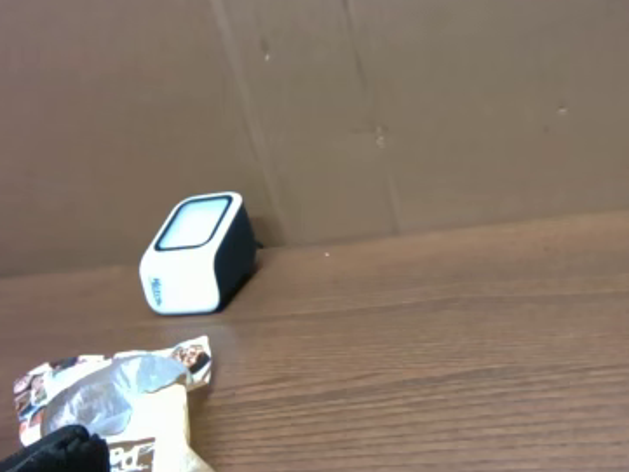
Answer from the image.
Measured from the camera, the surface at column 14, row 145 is 805 mm away.
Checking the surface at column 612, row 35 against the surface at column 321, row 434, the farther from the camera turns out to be the surface at column 612, row 35.
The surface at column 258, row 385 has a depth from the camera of 453 mm.
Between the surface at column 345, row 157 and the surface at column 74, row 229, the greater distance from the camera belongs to the surface at column 74, row 229.
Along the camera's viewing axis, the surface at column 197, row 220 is 630 mm out.
